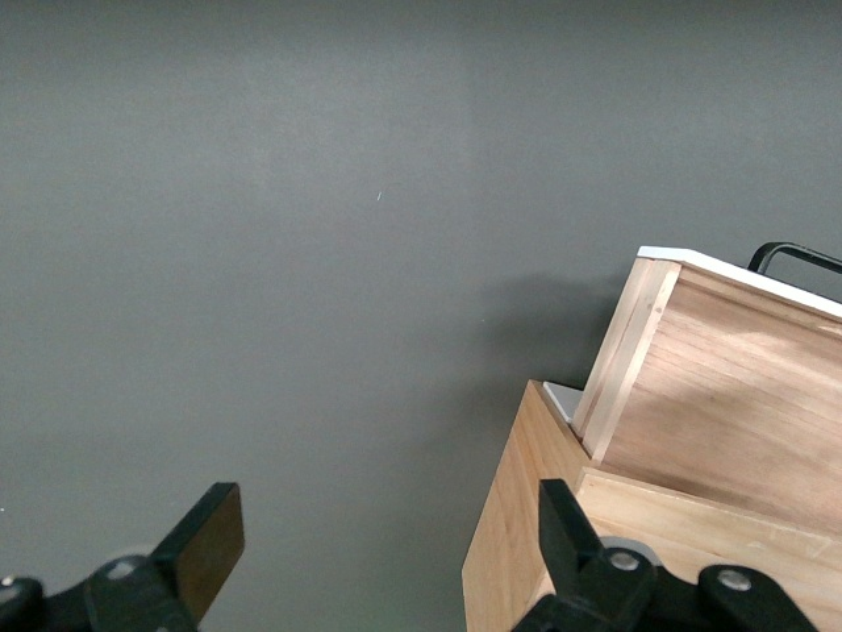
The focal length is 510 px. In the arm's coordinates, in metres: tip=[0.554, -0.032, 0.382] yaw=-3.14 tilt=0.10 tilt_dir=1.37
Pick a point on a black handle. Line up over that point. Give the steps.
Black handle: at (767, 250)
Where the gripper would land: (422, 312)
Error right in the image ≈ 0.266 m
Error up in the image ≈ 0.068 m
Image right, in the arm's axes = (cos(yaw), sin(yaw)) = (cos(-3.14), sin(-3.14)) = (-1.000, -0.002)
Image up, in the arm's axes = (-sin(yaw), cos(yaw)) = (0.002, -1.000)
Move = error right × image right + error up × image up = 0.266 × (-1.000, -0.002) + 0.068 × (0.002, -1.000) = (-0.266, -0.069) m
Goal = tip + move = (0.554, -0.032) + (-0.266, -0.069) = (0.288, -0.101) m
Distance to move = √((-0.266)² + (-0.069)²) = 0.275 m
Lined up to begin with (within 0.02 m)? 0.275 ≥ 0.02, so no
